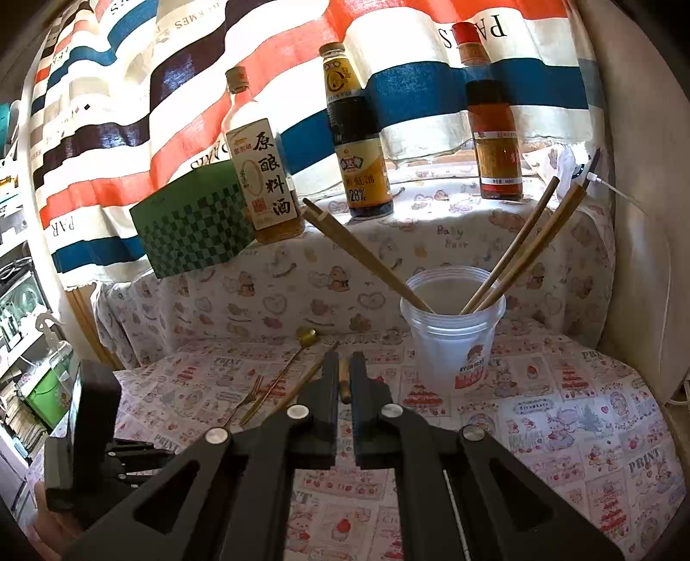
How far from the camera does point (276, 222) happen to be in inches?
12.83

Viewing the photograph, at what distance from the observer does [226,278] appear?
13.94 inches

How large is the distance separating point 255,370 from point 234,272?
0.14 meters

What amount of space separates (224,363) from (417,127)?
40.5cm

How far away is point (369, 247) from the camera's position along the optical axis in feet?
0.99

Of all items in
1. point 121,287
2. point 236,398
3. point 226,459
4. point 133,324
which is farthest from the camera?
point 133,324

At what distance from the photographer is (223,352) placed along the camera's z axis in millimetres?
394

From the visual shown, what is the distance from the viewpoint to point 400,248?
0.30 meters

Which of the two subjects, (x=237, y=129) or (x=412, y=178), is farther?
(x=412, y=178)

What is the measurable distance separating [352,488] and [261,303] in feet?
0.88

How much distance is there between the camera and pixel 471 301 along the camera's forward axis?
226mm

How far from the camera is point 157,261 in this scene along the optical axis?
34.5 cm

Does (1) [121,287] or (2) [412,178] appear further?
(1) [121,287]

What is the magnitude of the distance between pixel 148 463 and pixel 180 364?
25.2 centimetres

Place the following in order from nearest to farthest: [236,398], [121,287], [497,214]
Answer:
[497,214] < [236,398] < [121,287]

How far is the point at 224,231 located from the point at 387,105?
0.815ft

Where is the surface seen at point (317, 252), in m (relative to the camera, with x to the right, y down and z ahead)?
(-0.031, -0.047, 0.316)

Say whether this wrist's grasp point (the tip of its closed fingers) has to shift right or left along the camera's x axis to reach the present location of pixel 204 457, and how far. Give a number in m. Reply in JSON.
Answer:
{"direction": "left", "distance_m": 0.038}

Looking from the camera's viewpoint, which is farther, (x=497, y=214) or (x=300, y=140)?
(x=300, y=140)

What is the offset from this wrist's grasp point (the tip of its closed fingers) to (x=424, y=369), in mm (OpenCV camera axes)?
(78, 38, 110)

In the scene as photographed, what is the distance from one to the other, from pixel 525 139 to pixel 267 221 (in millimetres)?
354

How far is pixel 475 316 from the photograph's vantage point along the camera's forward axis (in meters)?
0.18

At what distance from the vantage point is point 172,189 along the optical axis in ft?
0.90

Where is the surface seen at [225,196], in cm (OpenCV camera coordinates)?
(-15.8, -12.7, 31.4)

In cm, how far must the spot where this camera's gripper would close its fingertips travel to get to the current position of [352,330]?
23.6

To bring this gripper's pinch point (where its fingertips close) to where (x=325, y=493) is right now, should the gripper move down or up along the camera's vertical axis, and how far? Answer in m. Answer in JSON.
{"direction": "down", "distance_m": 0.130}

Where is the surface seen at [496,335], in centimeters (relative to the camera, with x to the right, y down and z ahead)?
(19.2, 5.6, 28.8)
